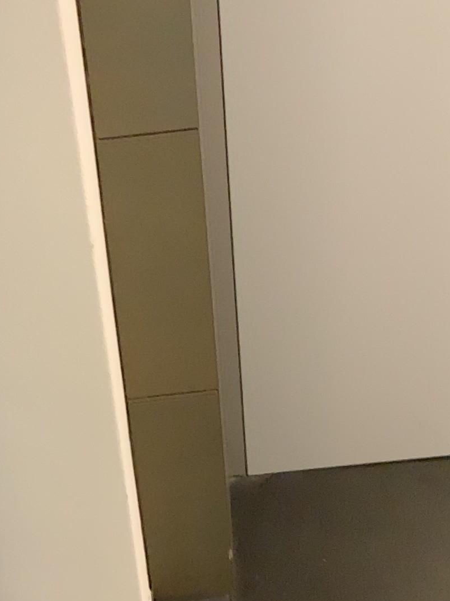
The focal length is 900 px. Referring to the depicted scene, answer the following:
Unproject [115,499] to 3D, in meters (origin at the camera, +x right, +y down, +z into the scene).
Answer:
(-0.17, 0.31, 1.37)

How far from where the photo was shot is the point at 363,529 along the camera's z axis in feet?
7.20

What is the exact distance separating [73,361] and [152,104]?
47cm

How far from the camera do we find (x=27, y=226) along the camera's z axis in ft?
3.78

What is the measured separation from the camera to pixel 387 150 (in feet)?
6.82

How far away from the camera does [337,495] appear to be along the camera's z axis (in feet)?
7.61

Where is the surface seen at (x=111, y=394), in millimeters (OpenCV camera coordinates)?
(-165, 137, 1292)

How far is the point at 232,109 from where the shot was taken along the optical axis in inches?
78.7

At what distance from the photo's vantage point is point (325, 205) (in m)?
2.12

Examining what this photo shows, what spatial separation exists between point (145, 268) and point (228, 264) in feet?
1.80

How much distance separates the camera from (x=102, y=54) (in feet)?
4.67

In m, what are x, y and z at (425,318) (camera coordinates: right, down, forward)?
(0.50, 0.05, 2.28)

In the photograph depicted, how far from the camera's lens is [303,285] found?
2.21m

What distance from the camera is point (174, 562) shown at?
6.21ft
